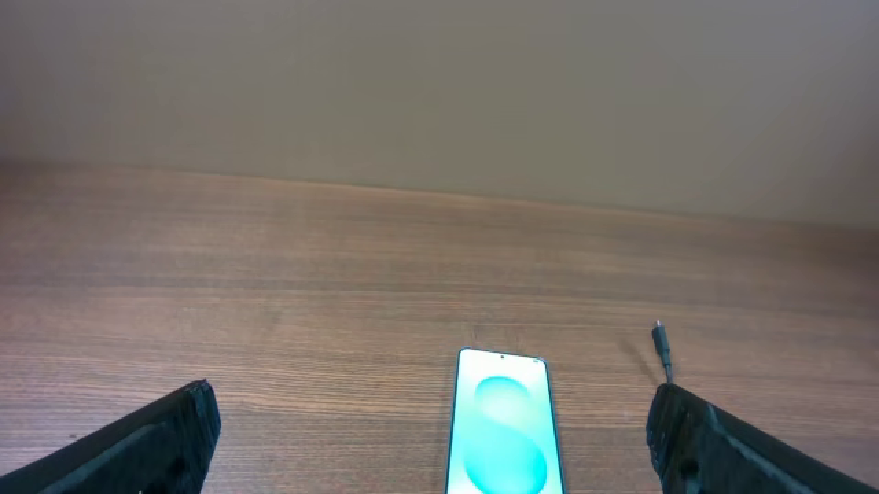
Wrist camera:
From the wrist camera's point of view, how high or low is the phone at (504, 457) relative to the gripper's aim? -> 16.2 cm down.
Q: lateral offset of the phone from the end effector's fingertips. -> 4.0 cm right.
Please estimate how far the phone lies ahead of the gripper tips along its pointing axis. -> 11.6 cm.
